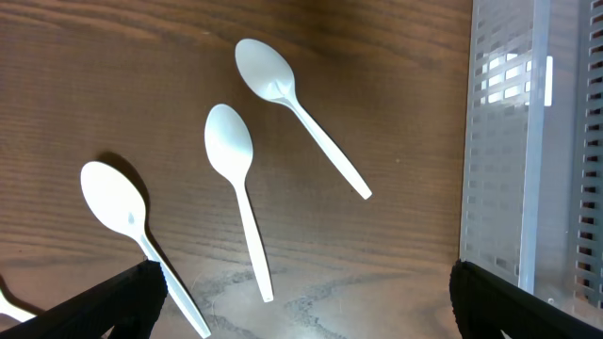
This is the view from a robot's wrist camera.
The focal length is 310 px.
Let me know whether point <276, 84> is farther from the camera than 600 millimeters.
Answer: no
How far away does point <86, 323> sit from the point where this was shot in mm?
Answer: around 64 millimeters
For this image, determine the depth of point <52, 266>. (Unit: mm)
Answer: around 243 millimeters
